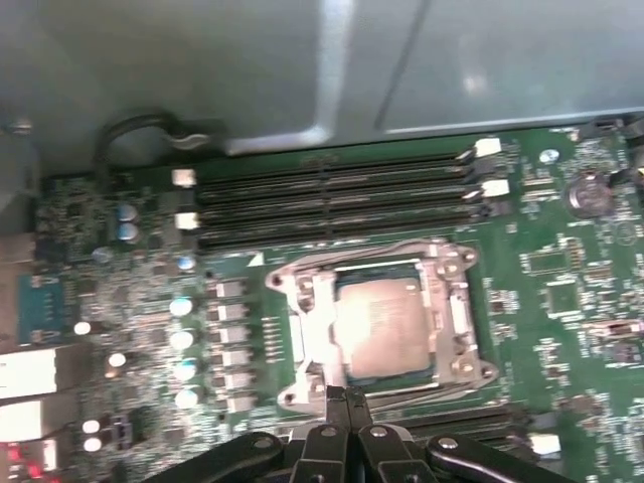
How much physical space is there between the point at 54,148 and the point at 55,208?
0.123ft

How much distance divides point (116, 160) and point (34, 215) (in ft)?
0.154

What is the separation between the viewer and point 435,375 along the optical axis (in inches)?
7.16

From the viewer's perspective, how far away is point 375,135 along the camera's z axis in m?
0.197

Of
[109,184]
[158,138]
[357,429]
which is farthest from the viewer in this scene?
[109,184]

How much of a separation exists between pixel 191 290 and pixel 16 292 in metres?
0.075

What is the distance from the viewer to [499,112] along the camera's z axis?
189mm

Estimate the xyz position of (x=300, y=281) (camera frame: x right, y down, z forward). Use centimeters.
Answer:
(-1.0, 1.6, 18.5)

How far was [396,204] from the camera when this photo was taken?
0.644 feet

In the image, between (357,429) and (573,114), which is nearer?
(357,429)

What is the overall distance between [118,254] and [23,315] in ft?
0.153

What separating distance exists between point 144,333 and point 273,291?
0.208ft

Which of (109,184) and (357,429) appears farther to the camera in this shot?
(109,184)

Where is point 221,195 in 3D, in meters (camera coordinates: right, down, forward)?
(-0.049, -0.025, 0.194)

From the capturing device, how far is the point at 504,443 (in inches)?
7.09

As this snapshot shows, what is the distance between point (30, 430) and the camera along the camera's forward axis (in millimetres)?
153

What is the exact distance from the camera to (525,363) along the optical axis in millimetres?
190

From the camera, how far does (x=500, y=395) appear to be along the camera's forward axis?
0.188 meters

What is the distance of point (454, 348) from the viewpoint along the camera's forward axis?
0.602 feet

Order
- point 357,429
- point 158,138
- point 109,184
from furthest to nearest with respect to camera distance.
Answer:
point 109,184
point 158,138
point 357,429

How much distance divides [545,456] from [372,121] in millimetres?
165

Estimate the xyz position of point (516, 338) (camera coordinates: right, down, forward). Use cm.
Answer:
(9.4, 4.5, 19.2)
